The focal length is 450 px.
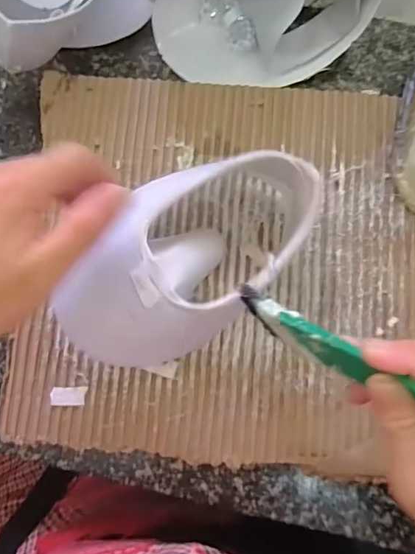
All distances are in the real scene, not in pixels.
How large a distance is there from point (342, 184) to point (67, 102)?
21.9cm

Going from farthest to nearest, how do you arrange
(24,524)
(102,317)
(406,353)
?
1. (24,524)
2. (102,317)
3. (406,353)

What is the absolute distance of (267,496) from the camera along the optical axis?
315 millimetres

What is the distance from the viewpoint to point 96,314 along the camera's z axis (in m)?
0.284

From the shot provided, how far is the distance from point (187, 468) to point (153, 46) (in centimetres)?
32.2

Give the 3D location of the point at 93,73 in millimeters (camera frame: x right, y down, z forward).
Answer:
(-92, -163, 351)

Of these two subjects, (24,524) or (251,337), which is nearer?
(251,337)

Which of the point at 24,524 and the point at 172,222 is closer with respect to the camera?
the point at 172,222

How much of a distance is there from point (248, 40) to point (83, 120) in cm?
13.9

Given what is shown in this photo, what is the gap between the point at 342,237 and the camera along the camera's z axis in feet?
1.077

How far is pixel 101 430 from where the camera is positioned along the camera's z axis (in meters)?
0.314

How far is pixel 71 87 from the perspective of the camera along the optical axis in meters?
0.342

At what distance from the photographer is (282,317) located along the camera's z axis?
24.5 cm

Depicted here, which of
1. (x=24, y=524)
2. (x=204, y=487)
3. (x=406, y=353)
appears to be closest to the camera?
(x=406, y=353)

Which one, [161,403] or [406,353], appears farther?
[161,403]

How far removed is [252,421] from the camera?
314 millimetres

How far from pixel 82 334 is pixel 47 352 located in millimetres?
53

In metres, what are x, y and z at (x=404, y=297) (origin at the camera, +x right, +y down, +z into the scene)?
(0.139, 0.014, 0.325)

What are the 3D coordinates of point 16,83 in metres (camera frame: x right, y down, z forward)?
(-0.154, -0.156, 0.350)

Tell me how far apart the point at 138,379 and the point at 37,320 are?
0.085 meters

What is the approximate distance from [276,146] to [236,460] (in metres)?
0.227

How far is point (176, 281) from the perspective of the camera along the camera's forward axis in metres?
0.285

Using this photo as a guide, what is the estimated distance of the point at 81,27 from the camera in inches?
13.36
